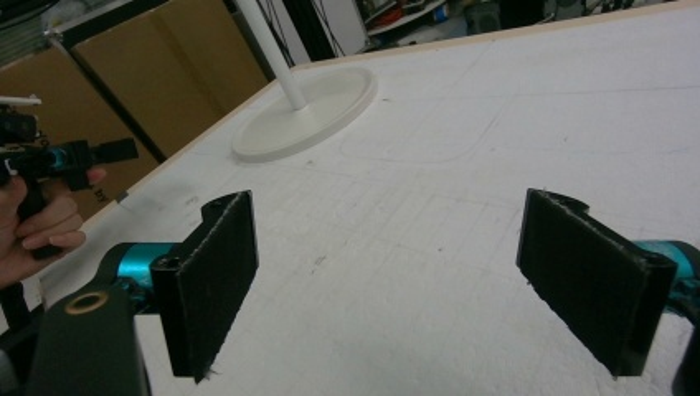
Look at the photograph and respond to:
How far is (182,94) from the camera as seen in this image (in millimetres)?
1760

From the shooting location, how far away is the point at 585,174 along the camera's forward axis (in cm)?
21.1

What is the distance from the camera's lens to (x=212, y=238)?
0.250 ft

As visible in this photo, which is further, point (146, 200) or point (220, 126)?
point (220, 126)

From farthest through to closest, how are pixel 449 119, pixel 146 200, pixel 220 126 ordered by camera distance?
1. pixel 220 126
2. pixel 146 200
3. pixel 449 119

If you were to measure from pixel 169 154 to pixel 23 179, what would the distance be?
1.570 m

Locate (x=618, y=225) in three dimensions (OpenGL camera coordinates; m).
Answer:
(0.134, -0.014, -0.178)

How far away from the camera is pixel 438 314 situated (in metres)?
0.182

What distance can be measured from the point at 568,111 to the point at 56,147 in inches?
16.71

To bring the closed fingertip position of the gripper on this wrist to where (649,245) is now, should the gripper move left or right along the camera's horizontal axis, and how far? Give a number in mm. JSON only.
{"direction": "right", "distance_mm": 51}

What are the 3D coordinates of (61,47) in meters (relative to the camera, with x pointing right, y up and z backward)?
(-1.214, 0.635, -1.502)

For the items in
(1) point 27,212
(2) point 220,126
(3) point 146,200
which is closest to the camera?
(1) point 27,212

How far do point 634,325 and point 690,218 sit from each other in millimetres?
149

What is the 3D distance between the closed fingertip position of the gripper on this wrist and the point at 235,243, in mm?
45

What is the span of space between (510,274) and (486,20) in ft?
5.438

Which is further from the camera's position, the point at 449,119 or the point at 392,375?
the point at 449,119

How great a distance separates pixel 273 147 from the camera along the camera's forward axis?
16.16 inches

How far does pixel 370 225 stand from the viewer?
255 millimetres

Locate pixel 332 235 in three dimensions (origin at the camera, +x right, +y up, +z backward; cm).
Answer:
(-1.2, -2.8, -26.4)

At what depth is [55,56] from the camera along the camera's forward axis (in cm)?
145.7

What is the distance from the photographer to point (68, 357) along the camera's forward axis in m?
0.048

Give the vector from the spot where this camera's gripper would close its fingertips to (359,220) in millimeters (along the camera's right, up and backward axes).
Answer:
(-2, -10, -152)

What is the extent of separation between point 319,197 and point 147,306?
0.796ft

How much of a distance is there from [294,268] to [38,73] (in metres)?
1.782

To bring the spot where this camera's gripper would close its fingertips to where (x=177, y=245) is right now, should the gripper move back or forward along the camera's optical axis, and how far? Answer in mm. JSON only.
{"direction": "back", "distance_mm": 38}

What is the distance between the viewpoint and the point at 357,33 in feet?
8.466
